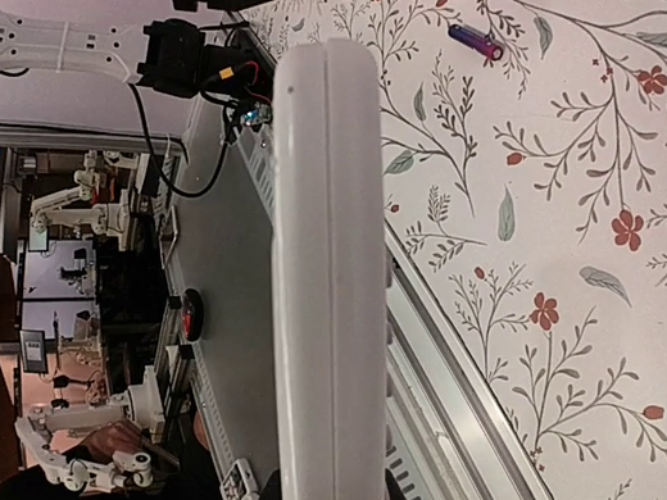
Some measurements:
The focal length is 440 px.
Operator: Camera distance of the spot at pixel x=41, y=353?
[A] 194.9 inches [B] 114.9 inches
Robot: [B] 114.9 inches
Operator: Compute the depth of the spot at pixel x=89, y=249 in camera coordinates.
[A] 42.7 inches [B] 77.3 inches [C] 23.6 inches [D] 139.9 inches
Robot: [D] 139.9 inches
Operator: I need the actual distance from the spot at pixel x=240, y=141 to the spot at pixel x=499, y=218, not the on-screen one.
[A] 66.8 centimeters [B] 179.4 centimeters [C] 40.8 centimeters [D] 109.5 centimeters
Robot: [C] 40.8 centimeters
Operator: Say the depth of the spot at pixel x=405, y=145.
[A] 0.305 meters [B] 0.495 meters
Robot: [A] 0.305 meters
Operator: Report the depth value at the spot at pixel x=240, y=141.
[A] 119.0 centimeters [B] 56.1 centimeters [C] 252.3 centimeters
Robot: [B] 56.1 centimeters
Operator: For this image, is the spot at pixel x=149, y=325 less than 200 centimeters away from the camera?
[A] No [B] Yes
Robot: [A] No
